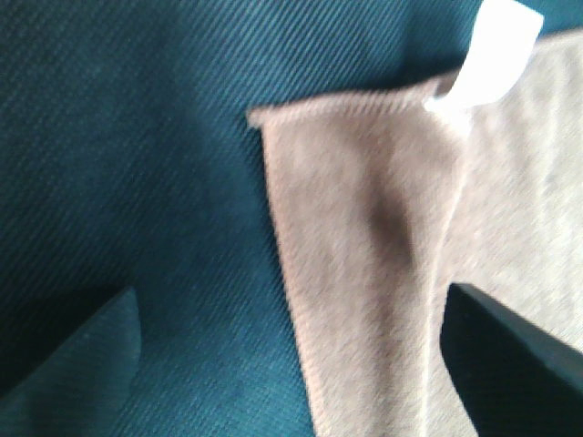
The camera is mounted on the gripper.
After a vertical cut through the gripper's center, which piece, left or right, should I keep to get rid of the tag seen at <506, 26>?

Left

To set a cup down right next to the brown towel seen at <397, 204>, which side of the image should it go on, right or left?

Right

